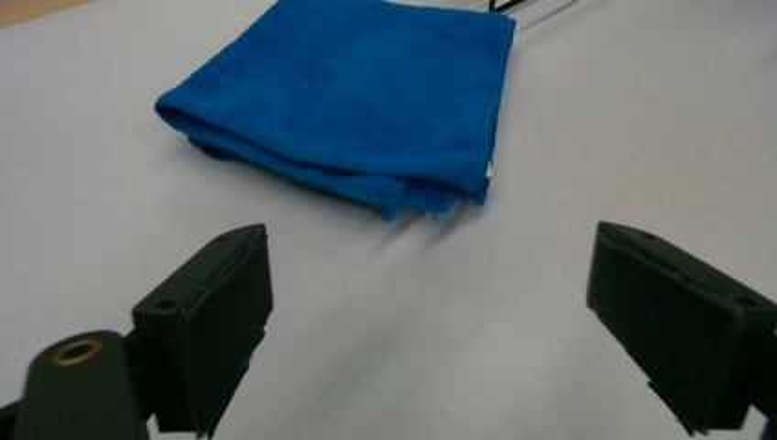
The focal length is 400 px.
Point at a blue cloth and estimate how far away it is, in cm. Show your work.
Pixel: (347, 98)
Edge pixels: (180, 86), (495, 122)
Apparent span = sqrt((495 - 180)^2 + (122 - 86)^2) = 317 px
True span ≈ 16.1 cm
Distance = focal length * true span / apparent span = 400 * 16.1 / 317 = 20.3 cm
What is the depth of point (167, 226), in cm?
18.5
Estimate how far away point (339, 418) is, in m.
0.144
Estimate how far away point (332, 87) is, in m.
0.220
